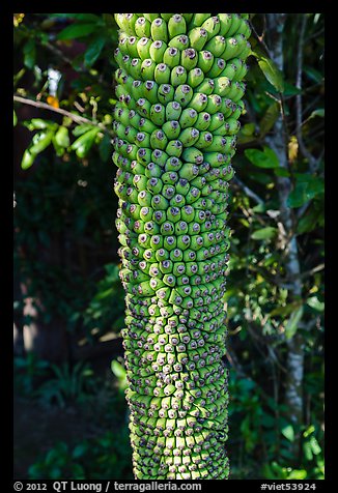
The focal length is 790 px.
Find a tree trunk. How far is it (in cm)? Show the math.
Location: (288, 240)
Edges: (276, 13), (298, 452)
Span in the image = sqrt((298 - 276)**2 + (452 - 13)**2) = 440 px
Real span ~ 126.6 cm
Distance from the camera = focal length * real span / span in the image = 790 * 126.6 / 440 = 227.3 cm
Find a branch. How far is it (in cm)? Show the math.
Location: (300, 102)
Edges: (302, 19), (312, 172)
Span in the image = sqrt((312 - 302)**2 + (172 - 19)**2) = 153 px
Real span ~ 43.0 cm
Distance from the camera = focal length * real span / span in the image = 790 * 43.0 / 153 = 222.0 cm
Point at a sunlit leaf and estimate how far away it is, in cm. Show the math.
Location: (84, 142)
Edges: (76, 153), (96, 127)
Span in the image = sqrt((96 - 76)**2 + (153 - 127)**2) = 33 px
Real span ~ 8.9 cm
Distance from the camera = focal length * real span / span in the image = 790 * 8.9 / 33 = 213.1 cm
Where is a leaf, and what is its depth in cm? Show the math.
Location: (269, 69)
Edges: (255, 48), (283, 90)
Span in the image = sqrt((283 - 255)**2 + (90 - 48)**2) = 50 px
Real span ~ 11.1 cm
Distance from the camera = focal length * real span / span in the image = 790 * 11.1 / 50 = 175.4 cm
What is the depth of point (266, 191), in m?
2.418
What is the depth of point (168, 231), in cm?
154.9
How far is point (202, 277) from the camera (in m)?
1.593
